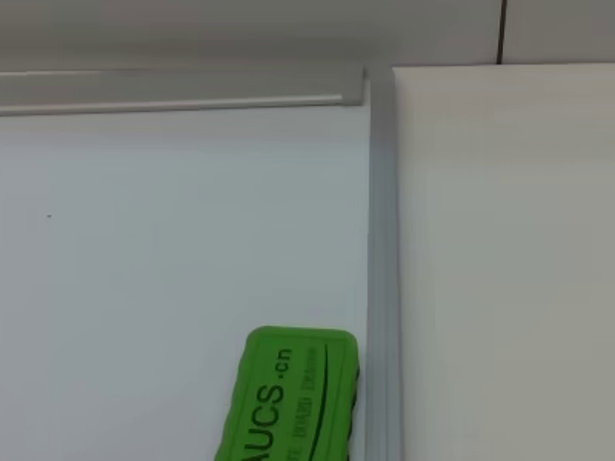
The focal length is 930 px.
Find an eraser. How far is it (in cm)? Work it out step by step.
Position in the image: (282, 438)
Opposite edges: (225, 423), (349, 444)
Size in the image = √((349 − 225)² + (444 − 423)²) = 126 px
Actual size ≈ 5.8 cm
Depth = focal length × actual size ÷ size in the image = 930 × 5.8 ÷ 126 = 42.8 cm
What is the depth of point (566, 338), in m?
0.473
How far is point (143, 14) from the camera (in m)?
0.639
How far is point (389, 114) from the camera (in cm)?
60.3
